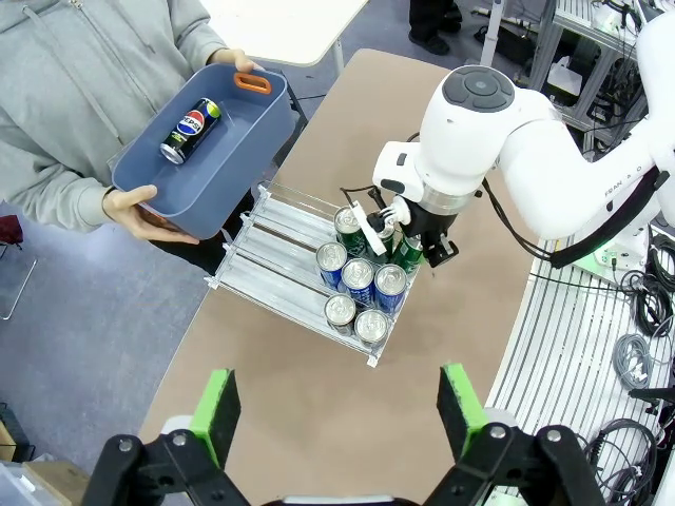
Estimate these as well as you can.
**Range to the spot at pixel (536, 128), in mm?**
336

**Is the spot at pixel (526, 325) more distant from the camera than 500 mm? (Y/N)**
Y

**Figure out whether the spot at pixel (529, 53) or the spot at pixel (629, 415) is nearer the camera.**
spot at pixel (629, 415)

